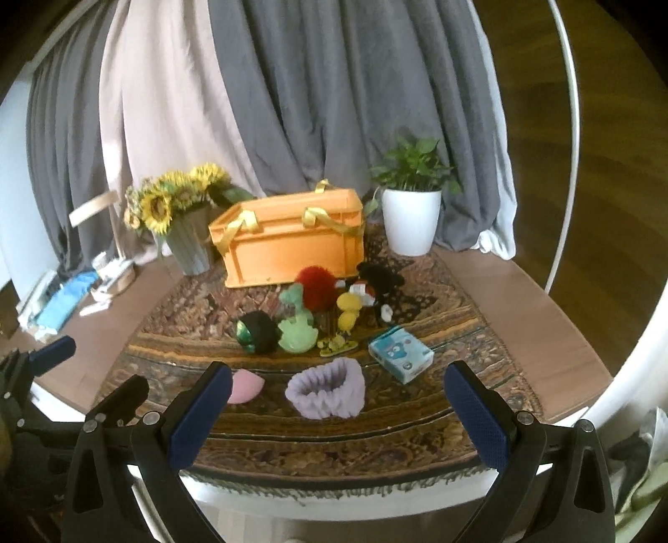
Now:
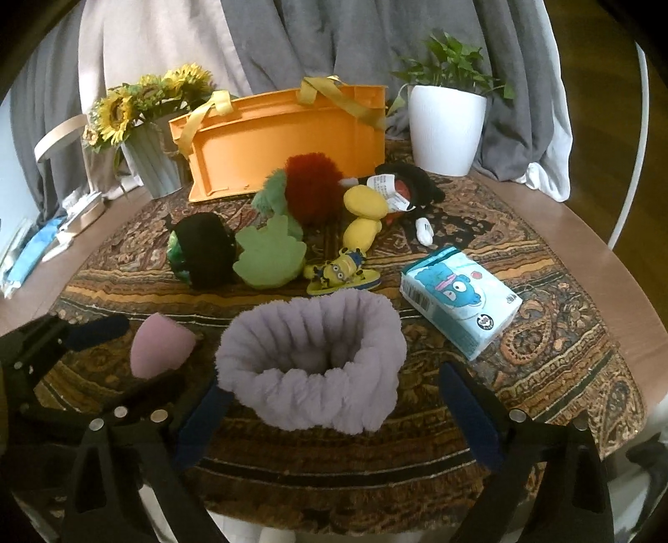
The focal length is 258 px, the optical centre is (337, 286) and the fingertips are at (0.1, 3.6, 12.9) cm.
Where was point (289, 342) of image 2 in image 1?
[317, 383]
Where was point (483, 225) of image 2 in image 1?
[429, 300]
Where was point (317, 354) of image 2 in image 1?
[327, 385]
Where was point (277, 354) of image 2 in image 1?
[311, 388]
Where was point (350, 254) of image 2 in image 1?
[341, 335]
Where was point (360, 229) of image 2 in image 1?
[346, 318]
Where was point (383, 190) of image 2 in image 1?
[358, 294]
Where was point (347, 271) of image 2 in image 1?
[340, 344]
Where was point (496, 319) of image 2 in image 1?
[413, 364]
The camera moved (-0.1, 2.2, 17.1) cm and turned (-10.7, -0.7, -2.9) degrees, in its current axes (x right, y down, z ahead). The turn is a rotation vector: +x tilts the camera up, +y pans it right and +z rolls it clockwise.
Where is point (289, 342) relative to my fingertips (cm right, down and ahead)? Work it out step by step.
Match in image 1: (317, 383)
Lens distortion: too large to triangulate
Estimated depth ≈ 11.2 cm
Right of the camera = (x - centre x) * depth / focal length = (289 - 337) * 11.2 / 258 = -2.1 cm
Down from the camera = (y - centre y) * depth / focal length = (342 - 286) * 11.2 / 258 = 2.4 cm
From the fingertips = (right, down, depth) - fingertips = (-2.1, 2.4, 11.2) - (0.1, 3.6, 12.9) = (-2.2, -1.2, -1.7) cm
If I closed now, would that point be between the fingertips? maybe
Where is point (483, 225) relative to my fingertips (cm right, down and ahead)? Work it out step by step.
Match in image 1: (429, 300)
Lens distortion: too large to triangulate
Estimated depth ≈ 25.8 cm
Right of the camera ≈ 16.8 cm
Down from the camera ≈ -7.1 cm
From the fingertips = (right, down, depth) - fingertips = (16.8, -7.1, 25.8) - (0.1, 3.6, 12.9) = (16.7, -10.7, 12.9) cm
If I closed now, would that point be between the fingertips? no
